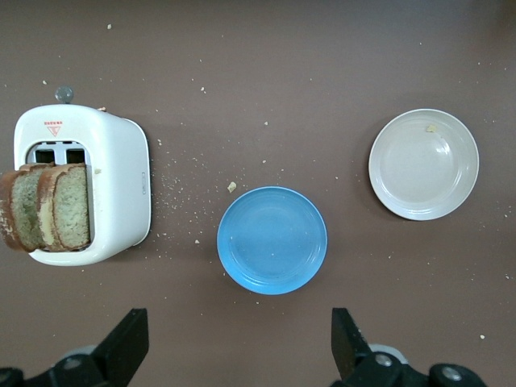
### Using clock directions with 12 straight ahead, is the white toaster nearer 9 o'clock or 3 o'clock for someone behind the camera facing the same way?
9 o'clock

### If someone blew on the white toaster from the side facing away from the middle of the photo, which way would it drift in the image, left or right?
Right

